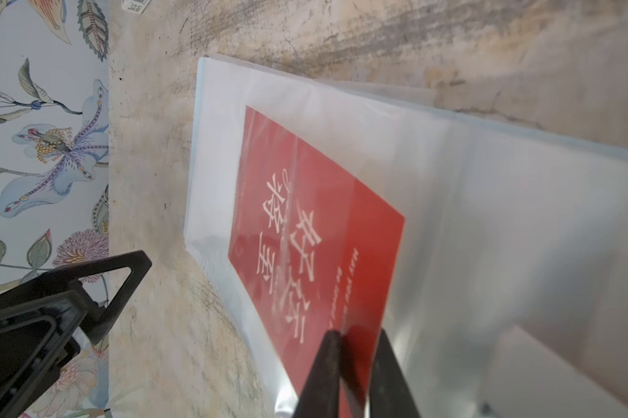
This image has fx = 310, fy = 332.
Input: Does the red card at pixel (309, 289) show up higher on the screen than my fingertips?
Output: Yes.
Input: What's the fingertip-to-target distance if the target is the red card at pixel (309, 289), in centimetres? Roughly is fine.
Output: 3 centimetres from the fingertips.
